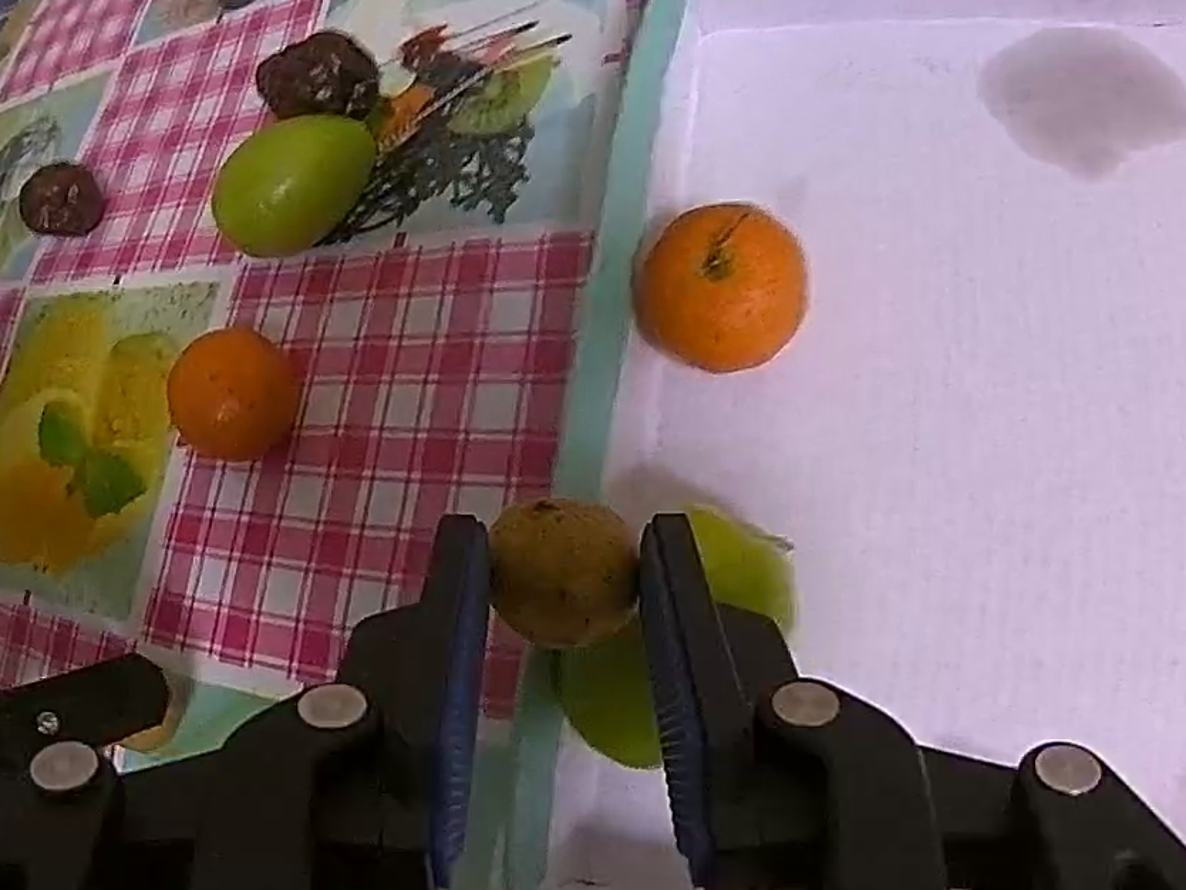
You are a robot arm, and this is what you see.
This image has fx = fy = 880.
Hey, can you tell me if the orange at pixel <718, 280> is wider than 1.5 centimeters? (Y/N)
Y
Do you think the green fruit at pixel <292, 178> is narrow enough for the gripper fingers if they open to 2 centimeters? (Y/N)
N
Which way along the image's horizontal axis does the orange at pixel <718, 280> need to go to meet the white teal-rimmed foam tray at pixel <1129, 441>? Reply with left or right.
right
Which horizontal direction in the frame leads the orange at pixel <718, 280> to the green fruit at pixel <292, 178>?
left
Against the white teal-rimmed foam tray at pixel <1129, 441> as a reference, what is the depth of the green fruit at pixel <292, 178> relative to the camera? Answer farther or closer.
farther
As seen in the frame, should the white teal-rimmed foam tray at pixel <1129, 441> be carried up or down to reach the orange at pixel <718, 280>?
up
